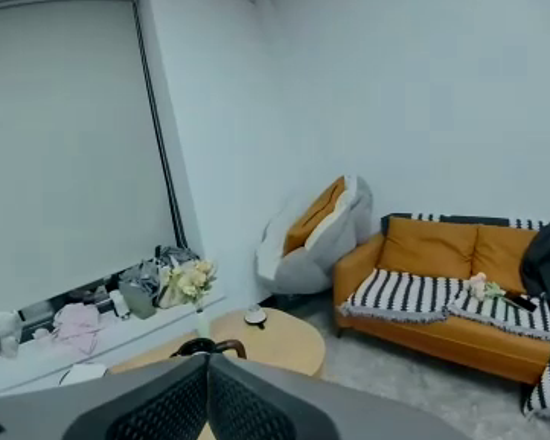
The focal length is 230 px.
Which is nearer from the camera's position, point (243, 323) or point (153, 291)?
point (243, 323)

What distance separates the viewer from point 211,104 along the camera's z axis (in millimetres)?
1308

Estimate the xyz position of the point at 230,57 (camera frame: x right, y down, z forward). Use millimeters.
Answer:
(-242, -1119, 1420)

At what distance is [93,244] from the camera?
1.001 metres

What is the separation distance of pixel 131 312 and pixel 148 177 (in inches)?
32.32

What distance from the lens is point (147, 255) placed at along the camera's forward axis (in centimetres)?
125.4

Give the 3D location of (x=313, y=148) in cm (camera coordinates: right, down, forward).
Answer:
(29.0, -53.0, 174.6)

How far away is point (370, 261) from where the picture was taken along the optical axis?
4.213 ft

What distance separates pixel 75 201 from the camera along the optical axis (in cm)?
93.0

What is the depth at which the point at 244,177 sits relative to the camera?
4.879ft

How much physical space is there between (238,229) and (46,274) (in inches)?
45.71

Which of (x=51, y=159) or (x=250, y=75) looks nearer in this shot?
(x=51, y=159)

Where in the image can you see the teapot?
(197, 349)

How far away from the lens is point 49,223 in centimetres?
82.0

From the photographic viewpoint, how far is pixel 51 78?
0.789m

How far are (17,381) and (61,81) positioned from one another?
161.9cm

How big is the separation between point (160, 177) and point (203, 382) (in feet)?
4.775

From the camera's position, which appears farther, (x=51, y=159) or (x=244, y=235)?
(x=244, y=235)
